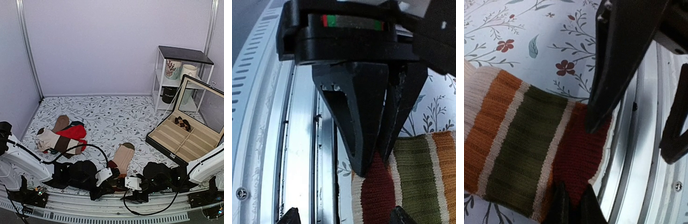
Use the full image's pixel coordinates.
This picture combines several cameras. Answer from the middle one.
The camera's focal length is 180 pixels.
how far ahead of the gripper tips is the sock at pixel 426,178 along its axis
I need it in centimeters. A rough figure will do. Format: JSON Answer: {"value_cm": 3}
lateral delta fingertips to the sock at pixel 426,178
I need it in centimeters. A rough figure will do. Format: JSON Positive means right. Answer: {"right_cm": 6}
